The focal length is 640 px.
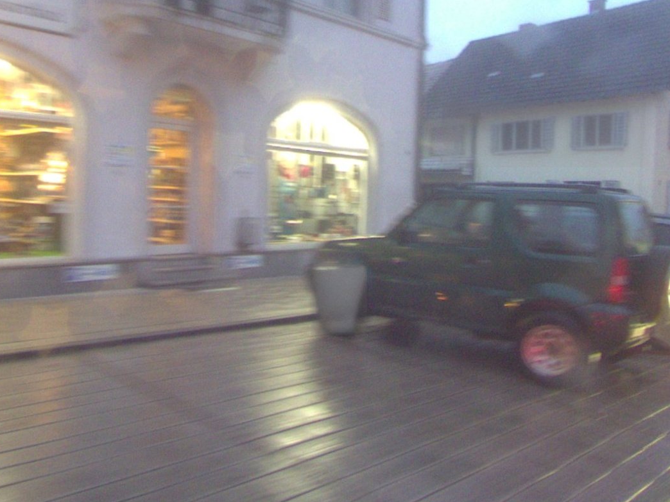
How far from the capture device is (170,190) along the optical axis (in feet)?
36.3

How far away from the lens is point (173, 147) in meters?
11.2

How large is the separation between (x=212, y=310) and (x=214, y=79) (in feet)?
13.0

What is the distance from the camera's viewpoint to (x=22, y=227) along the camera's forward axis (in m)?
7.99

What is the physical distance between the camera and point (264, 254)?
10565 millimetres

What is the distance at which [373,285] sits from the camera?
6781mm

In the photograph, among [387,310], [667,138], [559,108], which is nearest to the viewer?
[387,310]

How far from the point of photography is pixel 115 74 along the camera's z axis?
8.26m

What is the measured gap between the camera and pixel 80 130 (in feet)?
26.2

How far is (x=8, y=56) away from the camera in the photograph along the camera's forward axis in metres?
7.23

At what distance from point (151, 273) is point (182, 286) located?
486 mm

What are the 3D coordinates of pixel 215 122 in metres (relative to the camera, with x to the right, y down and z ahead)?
(-1.89, -1.94, 9.80)

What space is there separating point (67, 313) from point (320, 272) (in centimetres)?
280

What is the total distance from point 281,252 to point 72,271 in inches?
151

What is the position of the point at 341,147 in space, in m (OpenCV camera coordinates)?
(0.09, -1.94, 12.38)

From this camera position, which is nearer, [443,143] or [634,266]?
[634,266]

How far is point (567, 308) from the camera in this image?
5.71 metres

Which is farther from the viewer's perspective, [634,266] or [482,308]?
[482,308]

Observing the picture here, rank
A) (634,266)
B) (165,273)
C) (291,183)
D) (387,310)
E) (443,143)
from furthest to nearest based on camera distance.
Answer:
(443,143) > (291,183) > (165,273) > (387,310) > (634,266)

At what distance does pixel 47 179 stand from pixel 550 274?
6.39 metres

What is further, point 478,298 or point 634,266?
point 478,298

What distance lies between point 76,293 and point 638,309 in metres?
6.19

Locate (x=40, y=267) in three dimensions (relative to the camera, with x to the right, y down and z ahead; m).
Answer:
(-3.67, 0.20, 7.56)
